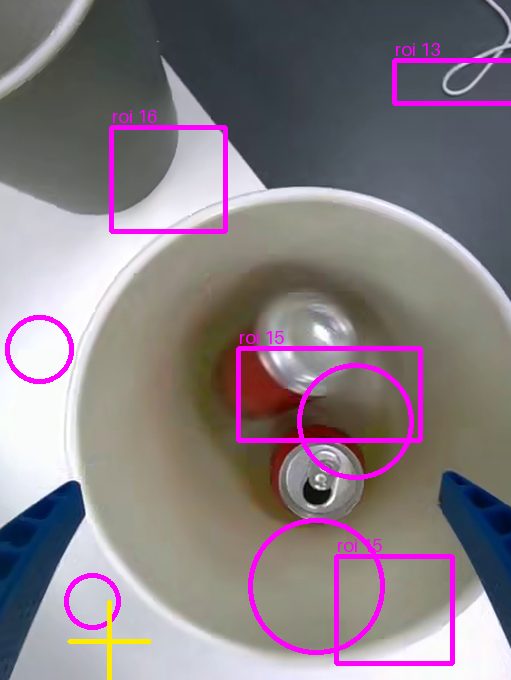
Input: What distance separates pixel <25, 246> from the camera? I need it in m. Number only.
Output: 0.475
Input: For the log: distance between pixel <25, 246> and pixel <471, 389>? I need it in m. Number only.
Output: 0.428
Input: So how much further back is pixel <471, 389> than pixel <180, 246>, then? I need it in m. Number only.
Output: 0.041
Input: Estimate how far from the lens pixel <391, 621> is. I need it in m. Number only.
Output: 0.210
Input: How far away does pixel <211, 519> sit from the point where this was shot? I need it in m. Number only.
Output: 0.291
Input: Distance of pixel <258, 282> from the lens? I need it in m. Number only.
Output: 0.315
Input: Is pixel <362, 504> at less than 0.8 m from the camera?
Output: yes
